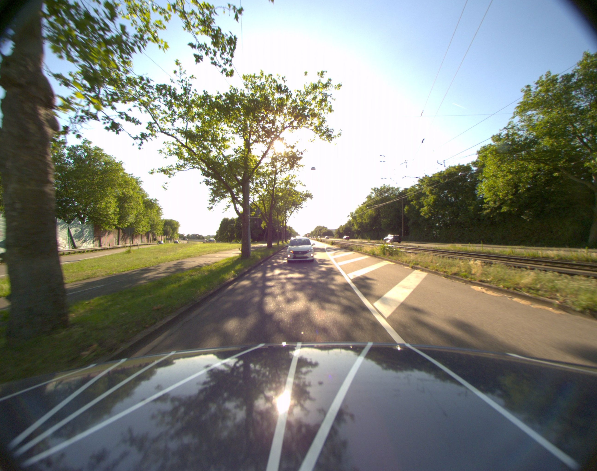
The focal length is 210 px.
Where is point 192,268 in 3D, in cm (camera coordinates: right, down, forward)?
(-636, 184, 1244)

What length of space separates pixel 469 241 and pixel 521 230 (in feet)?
27.3

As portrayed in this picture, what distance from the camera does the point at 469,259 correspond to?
12.9 m

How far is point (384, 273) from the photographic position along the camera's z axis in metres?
8.99

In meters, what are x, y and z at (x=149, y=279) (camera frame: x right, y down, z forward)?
(-6.89, 1.90, 9.63)

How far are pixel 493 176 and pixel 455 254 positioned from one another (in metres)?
16.2

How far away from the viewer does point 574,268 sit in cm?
910

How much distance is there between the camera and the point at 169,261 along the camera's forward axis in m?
15.4

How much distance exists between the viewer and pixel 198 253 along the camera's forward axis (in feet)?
74.3

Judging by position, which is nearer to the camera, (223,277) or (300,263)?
(223,277)

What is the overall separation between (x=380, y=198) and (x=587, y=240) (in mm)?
46177

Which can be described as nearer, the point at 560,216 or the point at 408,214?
the point at 560,216

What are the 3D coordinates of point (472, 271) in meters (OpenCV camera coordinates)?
(5.44, 1.08, 6.62)

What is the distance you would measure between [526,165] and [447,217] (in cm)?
1522

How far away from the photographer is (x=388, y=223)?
6070 centimetres

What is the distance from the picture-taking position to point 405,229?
188ft

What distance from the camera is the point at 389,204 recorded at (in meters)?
62.1

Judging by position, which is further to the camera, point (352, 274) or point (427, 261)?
point (427, 261)

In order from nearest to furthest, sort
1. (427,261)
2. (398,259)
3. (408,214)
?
(427,261) → (398,259) → (408,214)

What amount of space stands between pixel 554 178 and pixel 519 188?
2904 millimetres

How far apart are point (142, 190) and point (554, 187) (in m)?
73.6

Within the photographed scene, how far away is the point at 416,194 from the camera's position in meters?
52.9

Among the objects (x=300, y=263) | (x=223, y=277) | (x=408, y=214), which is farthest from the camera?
(x=408, y=214)
